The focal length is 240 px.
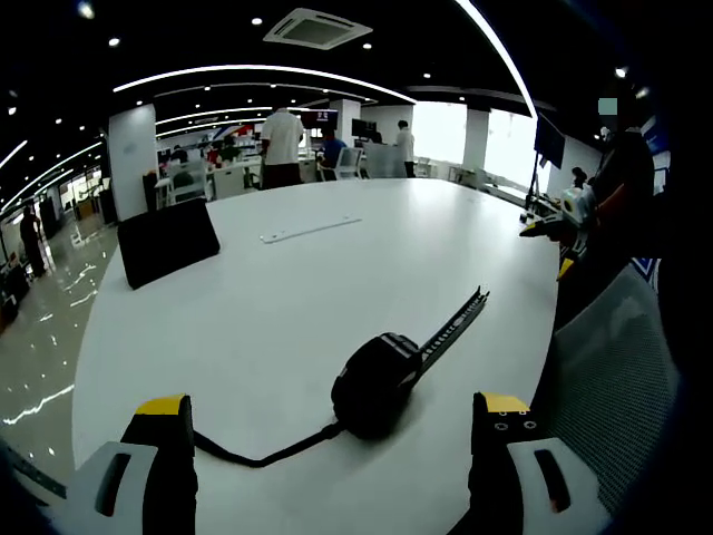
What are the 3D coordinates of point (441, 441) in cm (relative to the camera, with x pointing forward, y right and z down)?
(18.0, 9.6, 15.8)

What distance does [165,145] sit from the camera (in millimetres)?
4227

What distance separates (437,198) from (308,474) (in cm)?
112.9

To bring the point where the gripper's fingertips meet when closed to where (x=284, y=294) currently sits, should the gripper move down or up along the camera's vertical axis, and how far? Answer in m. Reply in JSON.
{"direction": "up", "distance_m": 0.038}

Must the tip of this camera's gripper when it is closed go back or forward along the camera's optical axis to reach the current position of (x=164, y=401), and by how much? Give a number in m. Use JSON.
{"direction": "back", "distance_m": 0.040}

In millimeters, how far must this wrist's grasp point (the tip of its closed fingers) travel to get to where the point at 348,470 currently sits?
117

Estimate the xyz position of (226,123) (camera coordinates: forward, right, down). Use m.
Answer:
(5.112, -3.428, -4.602)

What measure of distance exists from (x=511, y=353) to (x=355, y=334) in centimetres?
23.3

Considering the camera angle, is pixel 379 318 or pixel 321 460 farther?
pixel 379 318

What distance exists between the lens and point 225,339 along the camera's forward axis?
0.915 feet

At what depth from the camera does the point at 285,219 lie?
0.657m

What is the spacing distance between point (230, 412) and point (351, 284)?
0.889 ft

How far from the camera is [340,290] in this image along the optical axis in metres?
0.383

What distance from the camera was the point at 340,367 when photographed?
0.260 meters

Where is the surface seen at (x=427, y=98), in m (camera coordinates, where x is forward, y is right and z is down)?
(4.602, 2.187, -4.849)

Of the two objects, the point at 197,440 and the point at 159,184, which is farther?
the point at 159,184

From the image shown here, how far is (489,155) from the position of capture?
4.126m

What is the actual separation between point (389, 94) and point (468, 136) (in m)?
2.407

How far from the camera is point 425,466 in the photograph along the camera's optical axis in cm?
16.0

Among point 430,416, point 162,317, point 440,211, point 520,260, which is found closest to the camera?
point 430,416

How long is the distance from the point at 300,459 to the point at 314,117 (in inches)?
186.00

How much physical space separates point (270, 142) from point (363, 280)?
2368 mm

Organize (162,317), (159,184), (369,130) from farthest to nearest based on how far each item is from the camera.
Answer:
(369,130), (159,184), (162,317)

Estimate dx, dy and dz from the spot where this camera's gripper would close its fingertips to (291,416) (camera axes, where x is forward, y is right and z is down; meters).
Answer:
(0.089, -0.057, 0.075)

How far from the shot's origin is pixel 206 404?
0.199 m

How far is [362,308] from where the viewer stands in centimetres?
34.8
